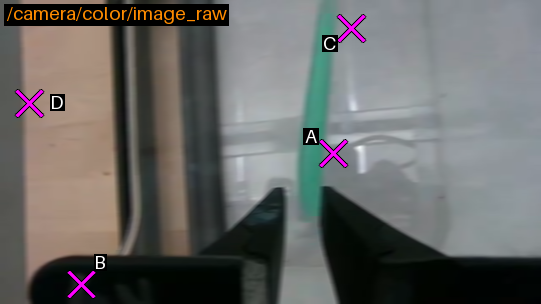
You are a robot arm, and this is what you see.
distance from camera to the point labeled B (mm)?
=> 36 mm.
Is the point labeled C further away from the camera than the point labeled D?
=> Nope.
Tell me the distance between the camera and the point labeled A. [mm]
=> 188 mm.
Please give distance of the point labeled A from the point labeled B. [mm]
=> 167 mm.
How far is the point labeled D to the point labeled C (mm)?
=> 289 mm.
